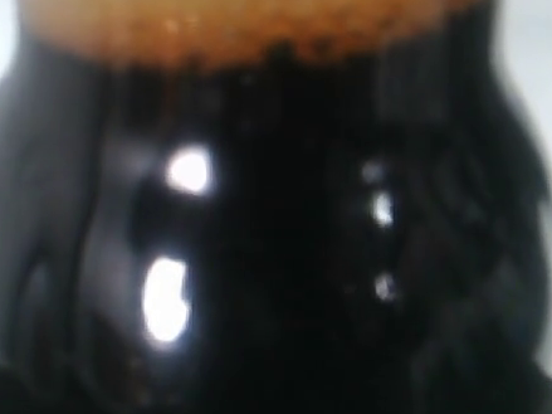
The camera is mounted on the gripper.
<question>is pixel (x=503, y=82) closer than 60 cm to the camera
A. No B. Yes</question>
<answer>B.</answer>
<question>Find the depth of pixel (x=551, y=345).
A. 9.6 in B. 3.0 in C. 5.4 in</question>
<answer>A.</answer>
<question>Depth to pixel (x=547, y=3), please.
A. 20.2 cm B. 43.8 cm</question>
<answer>B.</answer>
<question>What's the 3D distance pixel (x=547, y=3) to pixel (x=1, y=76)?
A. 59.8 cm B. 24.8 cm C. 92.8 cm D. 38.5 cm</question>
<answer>D.</answer>
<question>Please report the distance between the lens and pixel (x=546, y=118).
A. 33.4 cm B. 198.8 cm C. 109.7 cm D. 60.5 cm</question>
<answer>A.</answer>
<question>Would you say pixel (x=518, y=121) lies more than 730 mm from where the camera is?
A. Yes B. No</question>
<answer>B.</answer>
